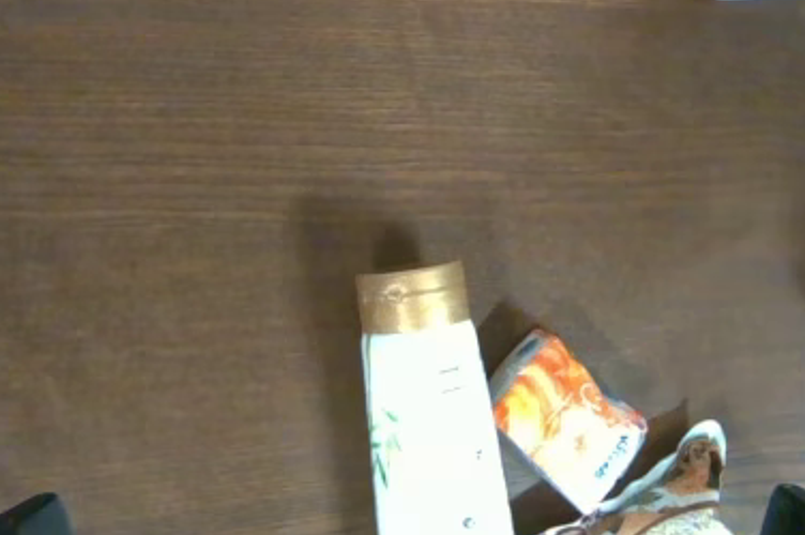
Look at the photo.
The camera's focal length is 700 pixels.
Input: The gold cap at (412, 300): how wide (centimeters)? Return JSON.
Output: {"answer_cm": 2.4}
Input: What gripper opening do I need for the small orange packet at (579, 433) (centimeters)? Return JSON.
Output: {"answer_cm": 4.7}
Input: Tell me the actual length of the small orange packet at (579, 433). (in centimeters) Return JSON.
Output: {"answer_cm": 7.9}
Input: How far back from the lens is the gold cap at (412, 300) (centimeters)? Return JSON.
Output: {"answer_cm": 28.8}
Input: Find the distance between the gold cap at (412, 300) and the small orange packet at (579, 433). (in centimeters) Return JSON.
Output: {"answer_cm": 10.6}
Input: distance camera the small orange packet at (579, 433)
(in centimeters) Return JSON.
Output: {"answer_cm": 32.4}
